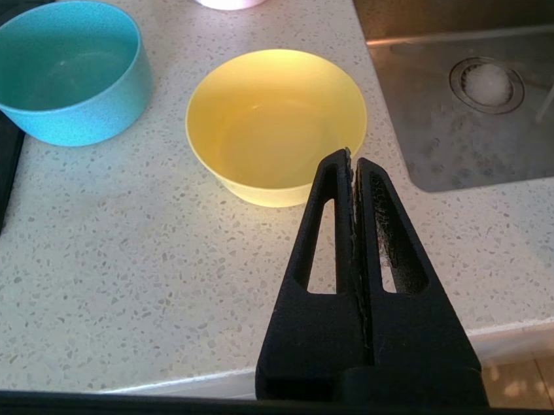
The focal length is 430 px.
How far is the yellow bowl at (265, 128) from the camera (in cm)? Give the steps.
Physical size ~ 11.9 cm
Opposite edges: (216, 176), (334, 64)
Size in the image = sqrt((334 - 216)**2 + (176 - 64)**2) = 163 px
Depth = focal length * physical size / size in the image = 430 * 11.9 / 163 = 31.4 cm
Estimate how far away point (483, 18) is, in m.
0.69
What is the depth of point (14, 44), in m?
0.33
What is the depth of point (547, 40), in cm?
67.8
